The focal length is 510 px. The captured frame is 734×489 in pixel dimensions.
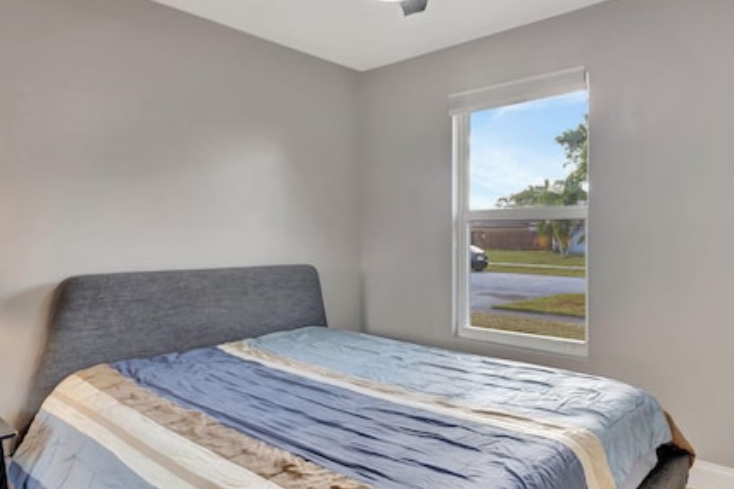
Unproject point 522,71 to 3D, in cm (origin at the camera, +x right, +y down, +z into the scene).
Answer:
(97, -107, 302)

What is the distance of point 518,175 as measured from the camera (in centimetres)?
318

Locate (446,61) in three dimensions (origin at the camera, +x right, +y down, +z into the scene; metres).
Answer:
(0.56, -1.27, 3.43)

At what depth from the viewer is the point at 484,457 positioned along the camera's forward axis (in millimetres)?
1466

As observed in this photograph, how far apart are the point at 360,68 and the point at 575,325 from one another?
249 centimetres

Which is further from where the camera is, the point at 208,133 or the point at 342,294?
the point at 342,294

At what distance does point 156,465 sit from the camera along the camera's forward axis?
161cm

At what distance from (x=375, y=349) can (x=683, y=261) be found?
1.68 m

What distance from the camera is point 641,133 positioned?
2.54 metres

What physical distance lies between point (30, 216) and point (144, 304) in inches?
26.1

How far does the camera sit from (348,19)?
303 centimetres

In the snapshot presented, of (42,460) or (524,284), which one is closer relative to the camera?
(42,460)

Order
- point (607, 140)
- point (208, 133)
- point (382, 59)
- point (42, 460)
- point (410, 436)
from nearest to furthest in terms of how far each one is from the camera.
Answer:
point (410, 436), point (42, 460), point (607, 140), point (208, 133), point (382, 59)

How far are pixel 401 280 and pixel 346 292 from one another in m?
0.48

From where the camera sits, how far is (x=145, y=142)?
2908mm

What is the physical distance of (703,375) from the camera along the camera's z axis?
2.36 meters

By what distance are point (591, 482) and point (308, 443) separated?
2.90 ft

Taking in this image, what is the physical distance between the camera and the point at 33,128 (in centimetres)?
256

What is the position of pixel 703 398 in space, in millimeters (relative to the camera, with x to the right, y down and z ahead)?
(1663, 756, 2368)

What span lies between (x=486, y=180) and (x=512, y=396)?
1.73 metres

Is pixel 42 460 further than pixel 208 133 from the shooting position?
No

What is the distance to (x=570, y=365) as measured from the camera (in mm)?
2835

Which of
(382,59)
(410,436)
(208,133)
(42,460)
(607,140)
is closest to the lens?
(410,436)
